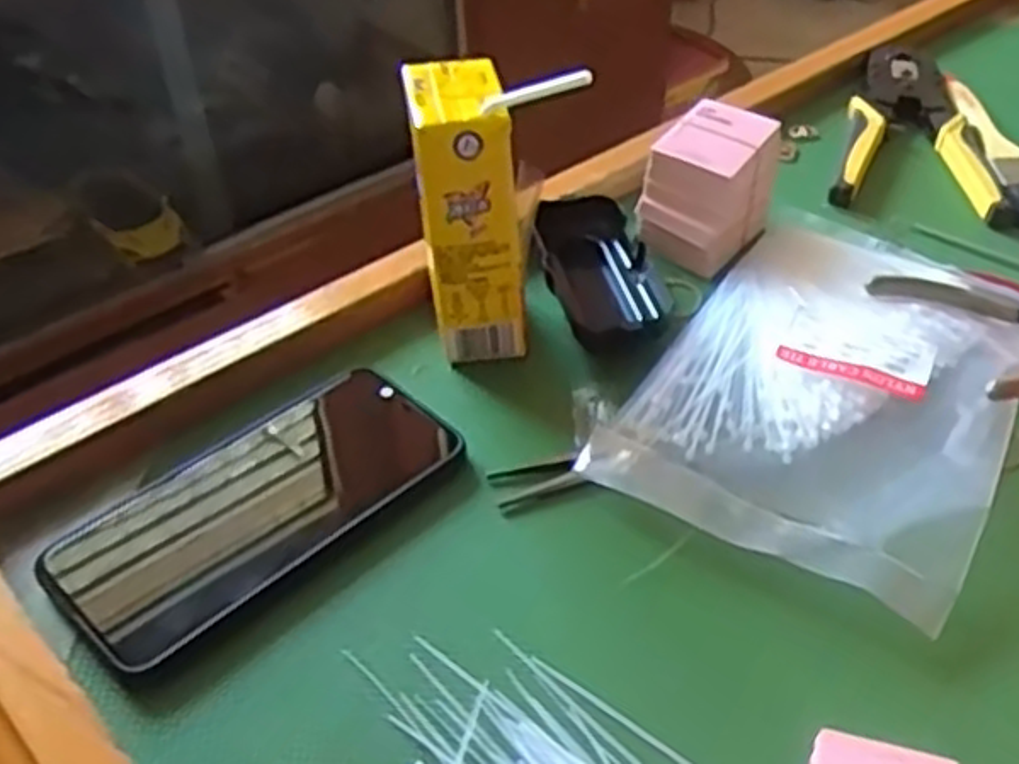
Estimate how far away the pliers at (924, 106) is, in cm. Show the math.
Edge pixels: (828, 197), (1004, 197)
True size parallel to the image plane ≈ 11.6 cm
Size in the image = 1004 − 828 = 176 px
Focal length ≈ 1030 px
Depth = focal length × true size ÷ size in the image = 1030 × 11.6 ÷ 176 = 67.9 cm
